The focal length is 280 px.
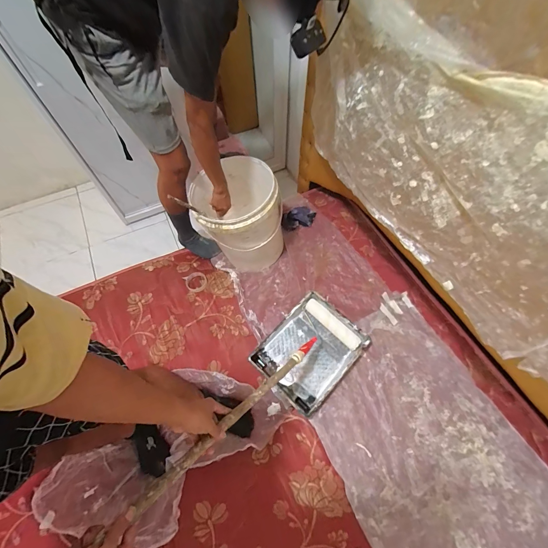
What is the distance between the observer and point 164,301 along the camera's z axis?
1.14 metres

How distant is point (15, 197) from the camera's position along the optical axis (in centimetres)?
163.6

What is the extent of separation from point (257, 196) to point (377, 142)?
56.9 centimetres

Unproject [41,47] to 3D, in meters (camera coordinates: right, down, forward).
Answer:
(-0.745, -0.726, 0.905)

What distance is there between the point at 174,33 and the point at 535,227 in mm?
964

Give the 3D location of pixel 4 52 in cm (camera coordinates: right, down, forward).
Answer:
(-89.5, -73.4, 93.8)

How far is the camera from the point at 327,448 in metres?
0.89

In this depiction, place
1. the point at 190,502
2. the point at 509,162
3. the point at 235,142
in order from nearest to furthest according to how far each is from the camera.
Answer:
the point at 509,162 → the point at 190,502 → the point at 235,142

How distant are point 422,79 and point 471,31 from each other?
10.6 cm

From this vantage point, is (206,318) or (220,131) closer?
(206,318)

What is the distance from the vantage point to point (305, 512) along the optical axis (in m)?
0.82

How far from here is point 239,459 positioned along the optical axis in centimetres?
89.7

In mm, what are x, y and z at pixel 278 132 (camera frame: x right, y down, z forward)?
(26, -935, 1851)

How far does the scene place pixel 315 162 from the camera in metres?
1.23

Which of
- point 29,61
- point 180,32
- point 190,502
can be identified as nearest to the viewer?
point 180,32

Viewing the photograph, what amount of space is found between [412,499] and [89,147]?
6.072 ft

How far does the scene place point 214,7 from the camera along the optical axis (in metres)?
0.63

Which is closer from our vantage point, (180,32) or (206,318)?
(180,32)

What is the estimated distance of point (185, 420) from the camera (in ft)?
1.70

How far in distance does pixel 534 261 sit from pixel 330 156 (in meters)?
0.66

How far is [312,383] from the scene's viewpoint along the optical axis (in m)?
0.96

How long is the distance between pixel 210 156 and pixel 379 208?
0.54m

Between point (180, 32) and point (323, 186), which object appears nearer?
point (180, 32)
